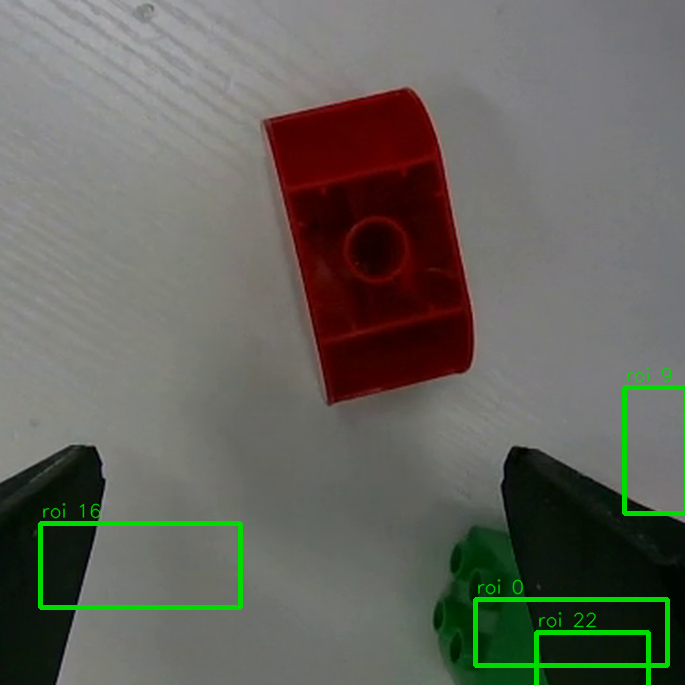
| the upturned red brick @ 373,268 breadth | 3.1 cm |
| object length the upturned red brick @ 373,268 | 6.1 cm |
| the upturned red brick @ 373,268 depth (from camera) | 14.4 cm |
